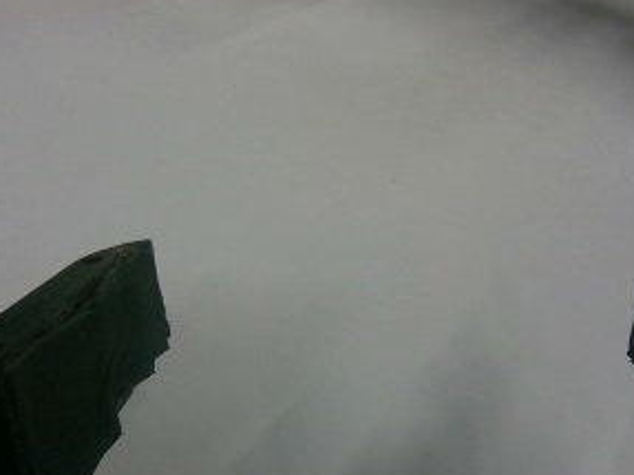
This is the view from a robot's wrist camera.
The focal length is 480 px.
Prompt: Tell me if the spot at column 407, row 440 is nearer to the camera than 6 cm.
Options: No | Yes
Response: No

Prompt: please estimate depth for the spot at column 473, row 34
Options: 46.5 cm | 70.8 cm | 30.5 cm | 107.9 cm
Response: 30.5 cm

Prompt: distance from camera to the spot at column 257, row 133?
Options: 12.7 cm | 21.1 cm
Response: 21.1 cm

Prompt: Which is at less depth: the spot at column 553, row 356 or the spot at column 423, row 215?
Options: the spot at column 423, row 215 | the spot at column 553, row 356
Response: the spot at column 553, row 356

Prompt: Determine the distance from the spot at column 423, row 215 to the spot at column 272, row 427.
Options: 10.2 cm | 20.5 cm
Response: 10.2 cm

